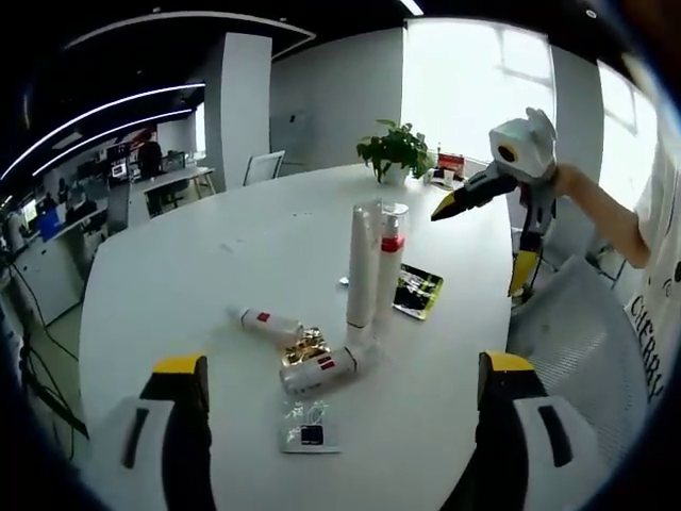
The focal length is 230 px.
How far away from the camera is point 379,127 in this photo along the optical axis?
2381 millimetres

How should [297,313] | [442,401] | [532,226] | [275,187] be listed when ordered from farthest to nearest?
[275,187]
[297,313]
[442,401]
[532,226]

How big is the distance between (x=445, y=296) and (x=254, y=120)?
3026 mm

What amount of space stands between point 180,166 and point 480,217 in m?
3.860

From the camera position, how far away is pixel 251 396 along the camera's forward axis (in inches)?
7.92

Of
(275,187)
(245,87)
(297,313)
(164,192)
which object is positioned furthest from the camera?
(164,192)

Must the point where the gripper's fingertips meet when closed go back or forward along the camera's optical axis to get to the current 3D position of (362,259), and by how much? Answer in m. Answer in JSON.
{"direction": "forward", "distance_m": 0.088}

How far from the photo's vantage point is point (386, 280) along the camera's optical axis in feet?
0.895

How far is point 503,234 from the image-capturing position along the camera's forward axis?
0.611 m

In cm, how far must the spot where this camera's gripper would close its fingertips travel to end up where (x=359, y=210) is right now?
10.8

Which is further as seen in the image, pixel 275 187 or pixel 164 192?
pixel 164 192

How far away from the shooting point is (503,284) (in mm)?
383

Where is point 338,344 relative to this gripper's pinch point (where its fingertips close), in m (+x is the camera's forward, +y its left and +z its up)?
(0.154, 0.005, -0.067)

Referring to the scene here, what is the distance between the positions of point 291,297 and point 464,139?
2448 millimetres

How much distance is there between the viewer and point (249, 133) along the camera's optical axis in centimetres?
240.5

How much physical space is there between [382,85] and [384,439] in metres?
2.965

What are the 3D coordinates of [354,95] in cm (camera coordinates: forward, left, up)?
(233.5, -12.7, 202.7)

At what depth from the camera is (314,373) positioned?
0.211 meters

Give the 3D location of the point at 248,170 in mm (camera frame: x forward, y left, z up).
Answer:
(1082, 525, 455)

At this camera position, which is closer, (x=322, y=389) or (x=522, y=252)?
(x=522, y=252)

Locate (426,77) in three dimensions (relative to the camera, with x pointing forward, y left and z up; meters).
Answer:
(1.808, -0.913, 1.992)

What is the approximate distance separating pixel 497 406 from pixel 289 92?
3859 mm

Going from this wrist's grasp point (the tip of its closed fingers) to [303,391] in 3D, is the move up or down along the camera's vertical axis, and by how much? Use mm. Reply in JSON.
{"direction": "down", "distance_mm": 101}

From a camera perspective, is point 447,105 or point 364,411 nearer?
point 364,411

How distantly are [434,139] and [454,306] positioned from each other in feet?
7.831

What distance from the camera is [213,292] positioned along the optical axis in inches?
13.87

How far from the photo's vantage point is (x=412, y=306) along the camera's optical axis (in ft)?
1.111
